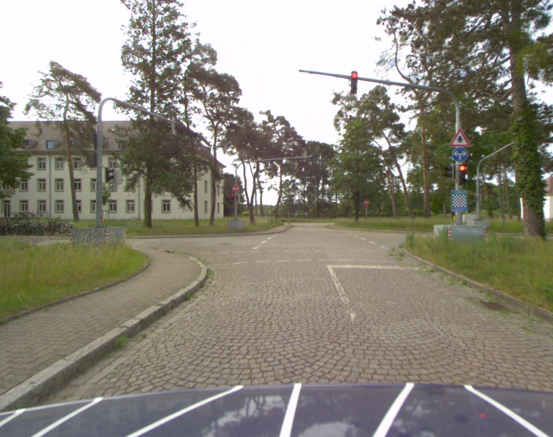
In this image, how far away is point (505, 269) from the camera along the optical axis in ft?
25.6

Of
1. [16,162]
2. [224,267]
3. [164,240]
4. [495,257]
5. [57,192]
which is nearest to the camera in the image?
[495,257]

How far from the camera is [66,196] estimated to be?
5677 cm

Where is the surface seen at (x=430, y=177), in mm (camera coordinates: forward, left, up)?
(31785, -15359, 4042)

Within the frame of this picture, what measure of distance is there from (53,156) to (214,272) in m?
58.7

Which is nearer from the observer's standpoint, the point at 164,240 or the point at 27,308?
the point at 27,308

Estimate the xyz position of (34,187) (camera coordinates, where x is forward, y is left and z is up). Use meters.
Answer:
(57.28, 39.26, 5.11)

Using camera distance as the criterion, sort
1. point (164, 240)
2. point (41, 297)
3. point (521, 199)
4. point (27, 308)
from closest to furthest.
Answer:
point (27, 308) → point (41, 297) → point (521, 199) → point (164, 240)

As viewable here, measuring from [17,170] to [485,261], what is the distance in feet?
110

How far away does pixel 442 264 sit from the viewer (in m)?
9.42

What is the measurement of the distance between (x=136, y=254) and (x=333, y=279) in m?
8.47

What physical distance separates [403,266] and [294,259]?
3.91 meters

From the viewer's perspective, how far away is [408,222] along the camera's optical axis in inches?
1308

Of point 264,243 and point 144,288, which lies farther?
point 264,243

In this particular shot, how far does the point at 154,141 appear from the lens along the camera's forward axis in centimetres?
2613

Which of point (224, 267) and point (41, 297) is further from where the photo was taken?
point (224, 267)

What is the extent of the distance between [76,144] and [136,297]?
49118mm

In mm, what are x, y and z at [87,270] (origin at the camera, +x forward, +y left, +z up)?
(7595, 4109, -1145)

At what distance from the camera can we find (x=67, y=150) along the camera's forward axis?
47127mm

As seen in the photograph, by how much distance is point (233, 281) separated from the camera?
29.1 ft

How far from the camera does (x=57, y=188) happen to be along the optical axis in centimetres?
5704

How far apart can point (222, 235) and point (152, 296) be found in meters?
19.8

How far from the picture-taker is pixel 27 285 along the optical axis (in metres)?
6.45
